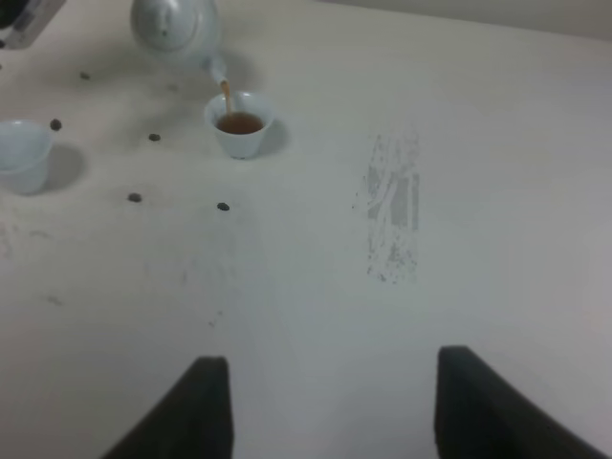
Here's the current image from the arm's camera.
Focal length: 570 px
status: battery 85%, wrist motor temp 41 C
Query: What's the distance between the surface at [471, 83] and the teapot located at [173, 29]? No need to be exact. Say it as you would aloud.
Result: Twenty-nine centimetres
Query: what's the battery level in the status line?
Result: 85%
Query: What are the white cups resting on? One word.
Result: Table
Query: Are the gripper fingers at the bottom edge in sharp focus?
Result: No, the dark fingers at the bottom are blurry.
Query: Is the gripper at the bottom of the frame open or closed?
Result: It's open, with a wide gap between the two fingers.
